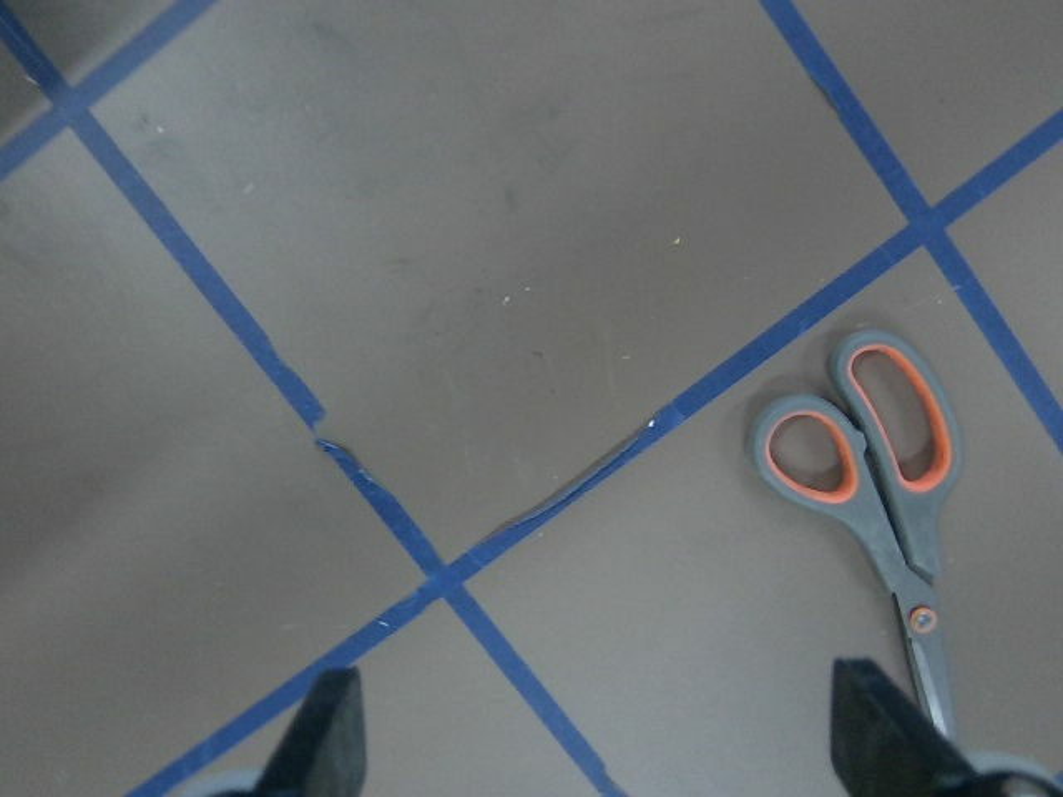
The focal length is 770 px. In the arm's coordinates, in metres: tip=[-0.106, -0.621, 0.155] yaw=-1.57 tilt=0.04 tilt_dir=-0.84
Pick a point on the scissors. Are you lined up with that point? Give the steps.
Scissors: at (887, 507)
Going straight down, the gripper lands at: (556, 512)
Offset right in the image: about 0.134 m
Offset up in the image: about 0.000 m
Image right, in the arm's axes = (cos(yaw), sin(yaw)) = (cos(-1.57), sin(-1.57)) = (0.001, -1.000)
Image up, in the arm's axes = (-sin(yaw), cos(yaw)) = (1.000, 0.001)
Move = offset right * image right + offset up * image up = 0.134 * (0.001, -1.000) + 0.000 * (1.000, 0.001) = (0.000, -0.134) m
Goal = tip + move = (-0.106, -0.621) + (0.000, -0.134) = (-0.106, -0.755) m
Distance to move = sqrt(0.000^2 + (-0.134)^2) = 0.134 m
Lined up (within 0.02 m)? 0.134 >= 0.02, so no
